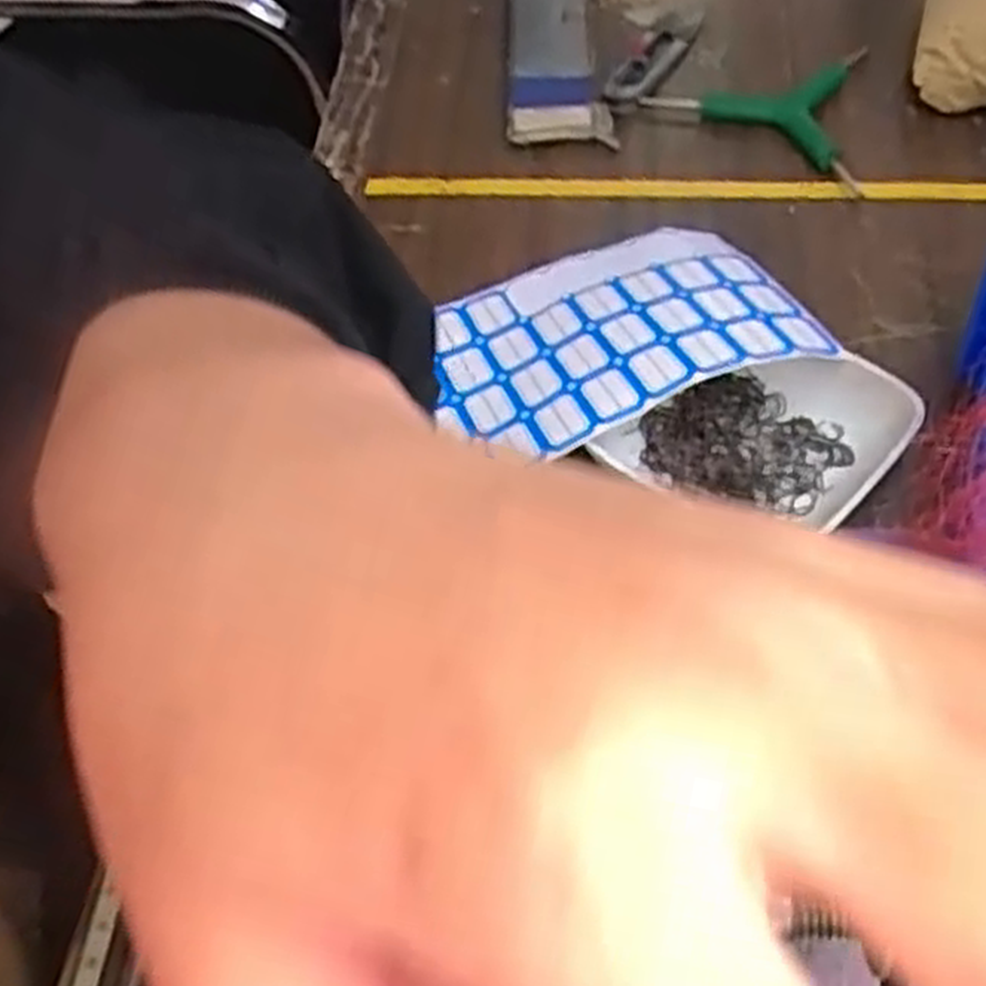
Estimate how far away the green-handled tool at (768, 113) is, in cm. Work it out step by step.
Edge pixels: (638, 103), (861, 194)
Actual span across the line of sight ≈ 11.6 cm
Span in the image = √((861 - 638)² + (194 - 103)²) = 241 px
Focal length ≈ 1100 px
Distance from the camera = focal length × actual span / span in the image = 1100 × 11.6 / 241 = 52.9 cm
